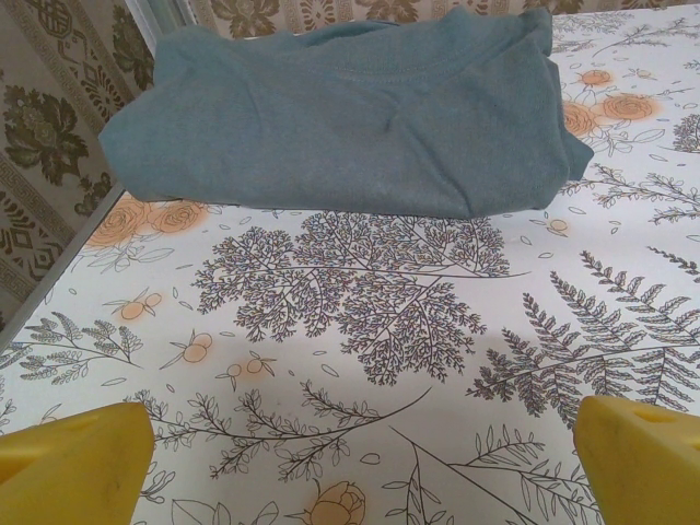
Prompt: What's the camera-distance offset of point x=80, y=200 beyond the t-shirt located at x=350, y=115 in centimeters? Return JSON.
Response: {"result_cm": 11.6}

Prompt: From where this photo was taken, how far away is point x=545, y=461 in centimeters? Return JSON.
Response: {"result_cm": 14.4}

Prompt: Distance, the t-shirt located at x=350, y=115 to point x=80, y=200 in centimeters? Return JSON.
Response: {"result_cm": 24.9}

